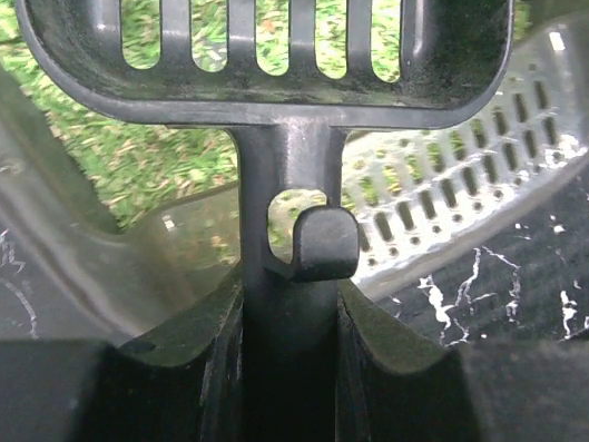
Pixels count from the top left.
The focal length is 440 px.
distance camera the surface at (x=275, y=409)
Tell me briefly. Approximately 10.0 centimeters.
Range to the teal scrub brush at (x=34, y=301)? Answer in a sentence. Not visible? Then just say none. none
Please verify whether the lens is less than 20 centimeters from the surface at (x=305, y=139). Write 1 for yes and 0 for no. 1
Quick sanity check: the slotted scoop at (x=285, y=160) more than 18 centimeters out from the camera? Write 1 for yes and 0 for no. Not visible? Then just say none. 0.
